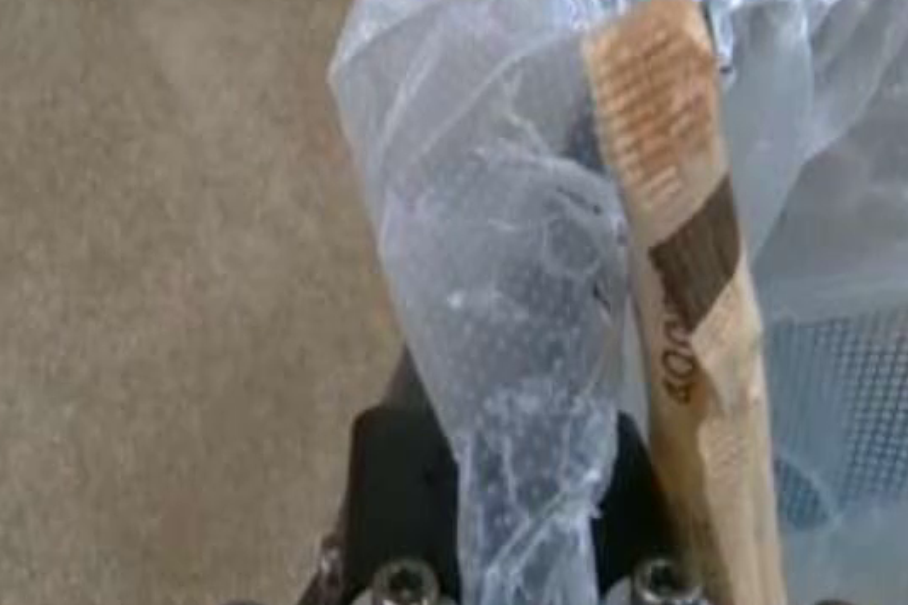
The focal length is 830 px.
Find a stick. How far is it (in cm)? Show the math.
Location: (698, 330)
Edge pixels: (636, 321), (755, 301)
Apparent size = √((755 - 636)² + (321 - 301)²) = 121 px
Actual size ≈ 1.3 cm
Distance from the camera = focal length · actual size / apparent size = 830 · 1.3 / 121 = 8.9 cm
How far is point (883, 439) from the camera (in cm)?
20.0
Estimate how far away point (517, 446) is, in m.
0.100
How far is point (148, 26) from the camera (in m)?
0.646
